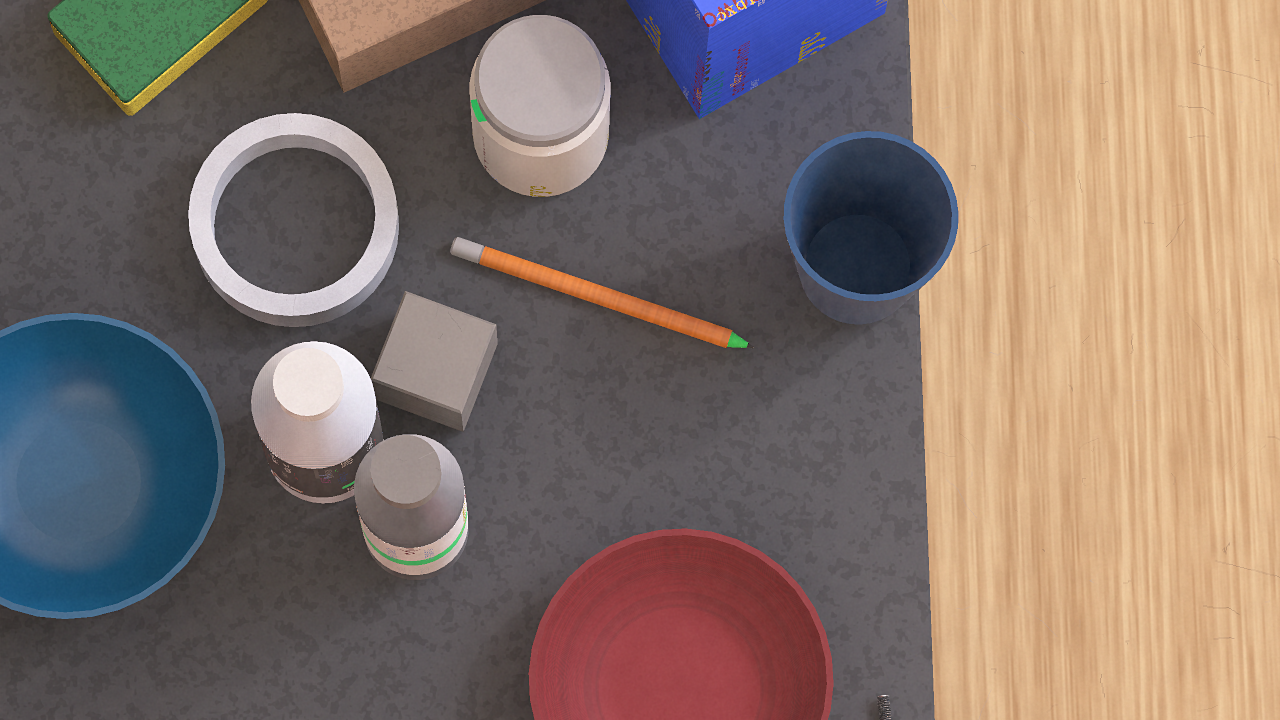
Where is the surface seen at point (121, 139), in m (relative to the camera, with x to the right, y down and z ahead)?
(-0.242, -0.103, 2.187)

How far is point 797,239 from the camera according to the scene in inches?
83.59

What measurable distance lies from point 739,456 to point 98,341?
0.980 feet

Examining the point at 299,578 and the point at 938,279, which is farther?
the point at 938,279

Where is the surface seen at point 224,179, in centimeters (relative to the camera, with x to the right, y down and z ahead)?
(-19.3, -8.4, 217.1)

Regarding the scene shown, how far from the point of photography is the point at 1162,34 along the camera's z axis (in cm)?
297.2

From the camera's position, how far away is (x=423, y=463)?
2.008m

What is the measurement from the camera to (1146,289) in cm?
293.7

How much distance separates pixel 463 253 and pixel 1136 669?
2.788ft

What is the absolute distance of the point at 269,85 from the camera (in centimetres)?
219.3

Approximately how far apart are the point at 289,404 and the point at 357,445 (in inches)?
2.17

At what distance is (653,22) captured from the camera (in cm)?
216.7

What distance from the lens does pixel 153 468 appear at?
7.053 feet

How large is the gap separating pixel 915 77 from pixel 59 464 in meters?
0.952

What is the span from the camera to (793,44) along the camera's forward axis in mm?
2159

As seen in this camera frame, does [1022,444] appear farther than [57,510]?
Yes
